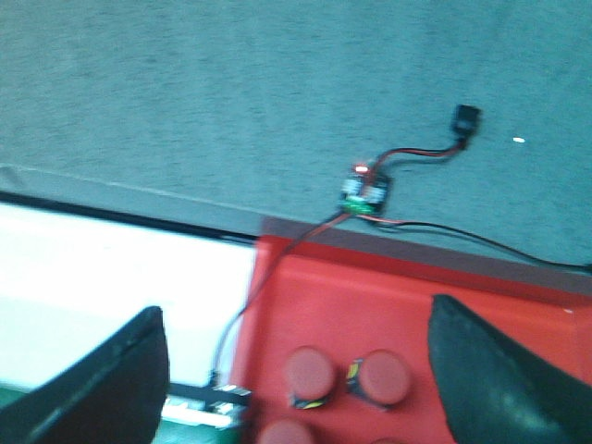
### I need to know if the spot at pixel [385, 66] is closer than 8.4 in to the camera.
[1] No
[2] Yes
[1]

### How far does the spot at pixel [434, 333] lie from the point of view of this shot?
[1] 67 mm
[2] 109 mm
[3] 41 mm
[2]

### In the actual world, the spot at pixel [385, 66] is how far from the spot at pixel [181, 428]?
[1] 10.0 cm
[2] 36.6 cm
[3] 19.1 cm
[2]

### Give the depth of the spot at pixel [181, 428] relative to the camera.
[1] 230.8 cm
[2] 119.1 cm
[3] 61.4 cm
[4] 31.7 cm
[4]

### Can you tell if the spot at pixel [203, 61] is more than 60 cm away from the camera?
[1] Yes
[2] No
[2]

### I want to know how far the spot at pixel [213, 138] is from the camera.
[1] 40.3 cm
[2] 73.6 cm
[1]

